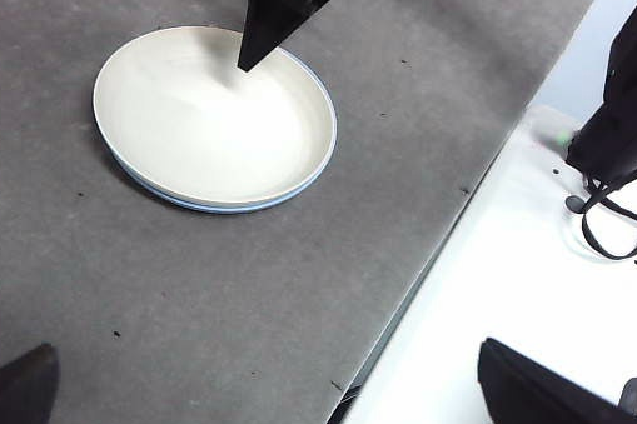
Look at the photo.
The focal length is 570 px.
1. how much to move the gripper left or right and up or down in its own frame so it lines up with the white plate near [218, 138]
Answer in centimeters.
left: 4.7 centimeters, down: 3.5 centimeters
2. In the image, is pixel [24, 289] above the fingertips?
yes
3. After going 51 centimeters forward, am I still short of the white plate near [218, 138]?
no
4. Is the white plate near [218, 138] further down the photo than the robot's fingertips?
no
